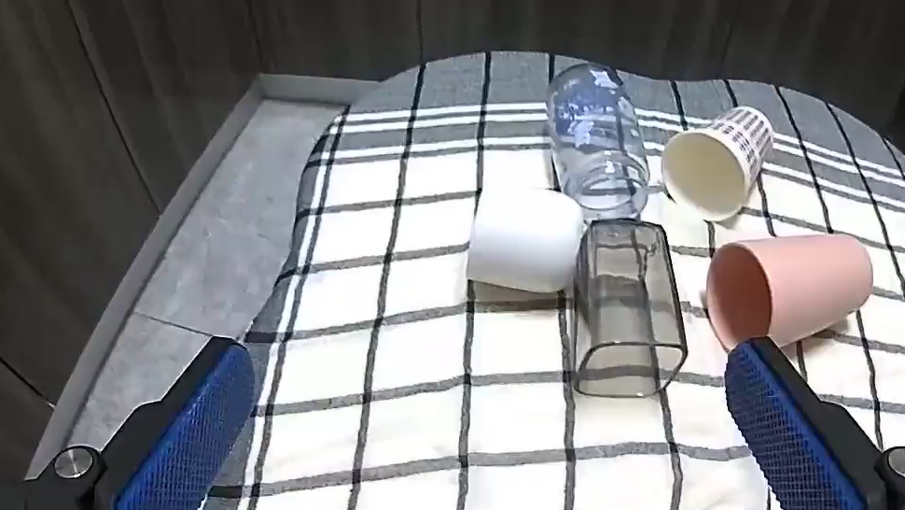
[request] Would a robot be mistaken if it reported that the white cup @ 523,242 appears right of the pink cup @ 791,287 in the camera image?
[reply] yes
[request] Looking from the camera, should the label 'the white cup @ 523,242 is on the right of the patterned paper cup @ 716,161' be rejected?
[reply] yes
